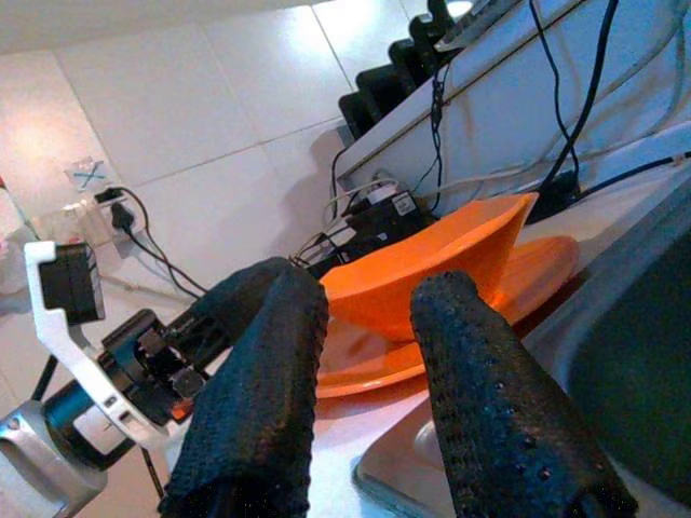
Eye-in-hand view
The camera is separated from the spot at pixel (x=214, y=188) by 84.7 centimeters.
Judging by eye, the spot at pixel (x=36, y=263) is 20.7 centimeters from the camera.
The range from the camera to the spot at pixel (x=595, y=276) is 26.1 centimeters.
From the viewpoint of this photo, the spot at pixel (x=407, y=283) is 26.0 centimeters away.
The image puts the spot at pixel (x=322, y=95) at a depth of 97.4 centimeters.
